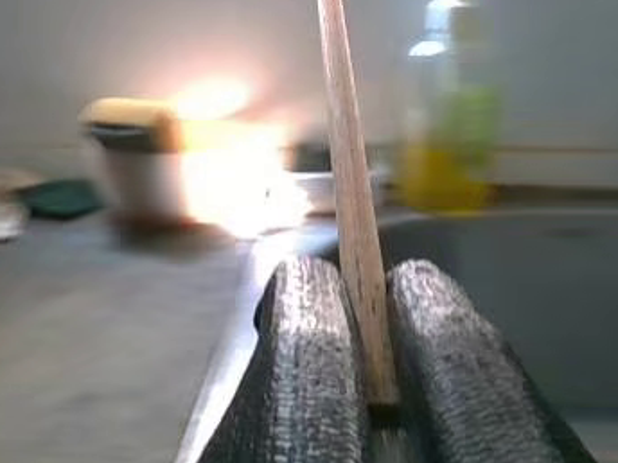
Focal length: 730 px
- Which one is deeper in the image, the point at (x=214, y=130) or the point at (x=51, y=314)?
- the point at (x=214, y=130)
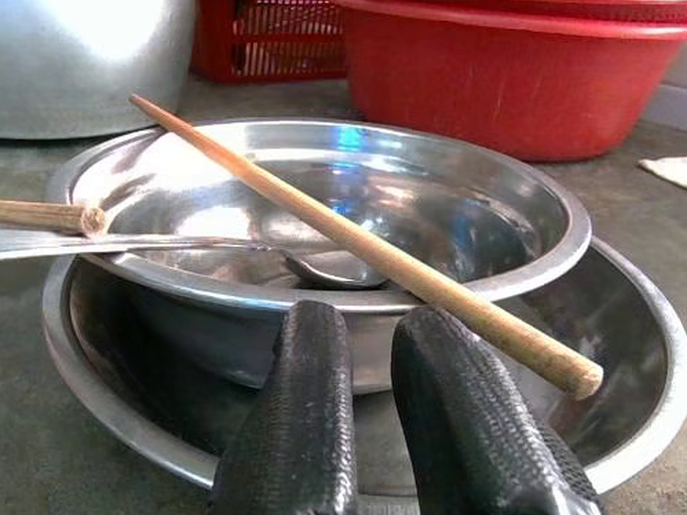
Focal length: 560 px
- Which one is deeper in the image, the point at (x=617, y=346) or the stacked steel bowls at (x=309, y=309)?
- the point at (x=617, y=346)
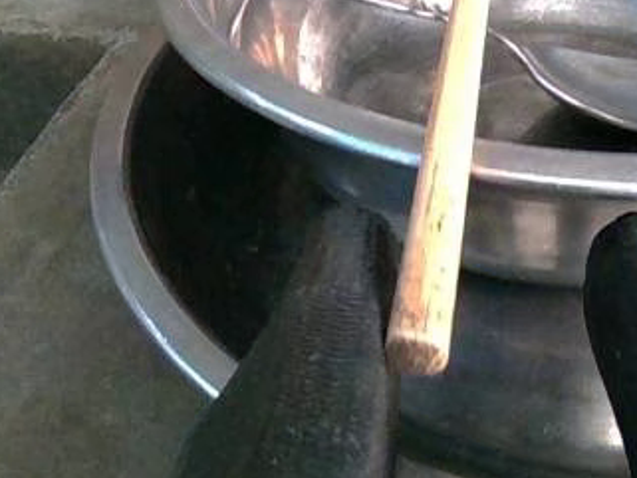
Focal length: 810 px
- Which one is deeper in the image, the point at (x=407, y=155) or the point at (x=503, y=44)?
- the point at (x=503, y=44)
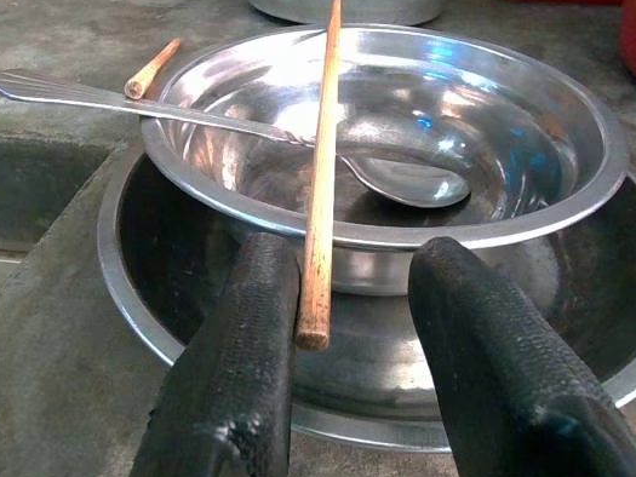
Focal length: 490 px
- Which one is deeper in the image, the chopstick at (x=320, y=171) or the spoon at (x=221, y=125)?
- the spoon
